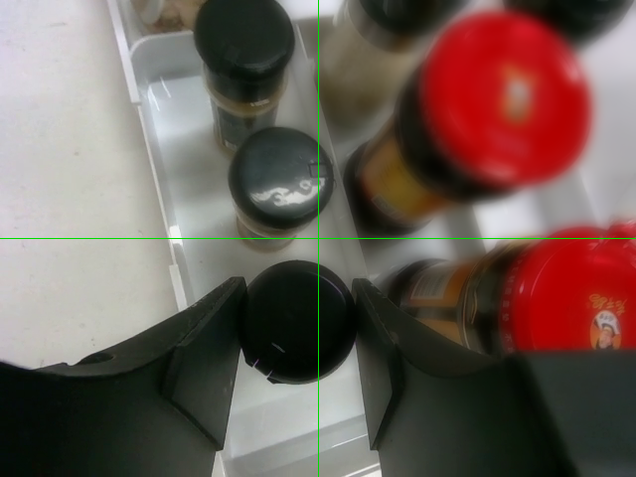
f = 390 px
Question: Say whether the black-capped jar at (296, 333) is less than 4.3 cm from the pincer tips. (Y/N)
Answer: Y

